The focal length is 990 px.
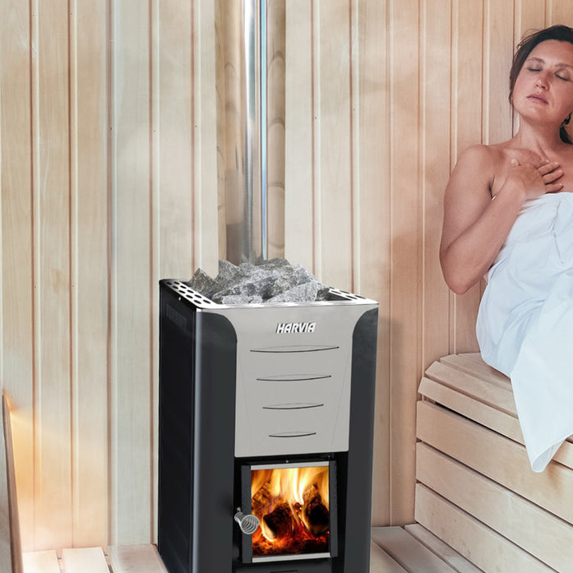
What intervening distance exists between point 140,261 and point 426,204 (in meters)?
0.70

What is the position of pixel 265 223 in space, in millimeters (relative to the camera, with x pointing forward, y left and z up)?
(2041, 44, 131)

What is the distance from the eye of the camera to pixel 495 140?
240cm

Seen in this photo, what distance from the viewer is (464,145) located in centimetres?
239

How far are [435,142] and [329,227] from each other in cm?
33

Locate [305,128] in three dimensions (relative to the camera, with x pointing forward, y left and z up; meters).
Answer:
(2.30, -0.04, 0.37)

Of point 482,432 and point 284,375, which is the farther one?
point 482,432

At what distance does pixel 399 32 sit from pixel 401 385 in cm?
84

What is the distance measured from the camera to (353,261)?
2343 millimetres

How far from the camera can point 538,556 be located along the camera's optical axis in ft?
6.23

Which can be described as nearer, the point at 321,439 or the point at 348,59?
the point at 321,439

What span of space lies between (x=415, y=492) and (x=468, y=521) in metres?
0.28

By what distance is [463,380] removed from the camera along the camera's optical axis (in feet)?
7.29

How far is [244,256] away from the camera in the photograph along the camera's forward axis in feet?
6.69

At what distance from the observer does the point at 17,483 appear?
220cm

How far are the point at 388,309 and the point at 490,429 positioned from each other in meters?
0.42

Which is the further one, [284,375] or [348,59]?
[348,59]

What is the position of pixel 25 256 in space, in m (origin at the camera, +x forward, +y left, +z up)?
(2.14, 0.57, 0.07)

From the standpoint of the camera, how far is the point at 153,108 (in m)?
2.19

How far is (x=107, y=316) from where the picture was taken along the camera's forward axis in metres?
2.21

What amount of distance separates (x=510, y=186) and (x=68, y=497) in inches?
48.5
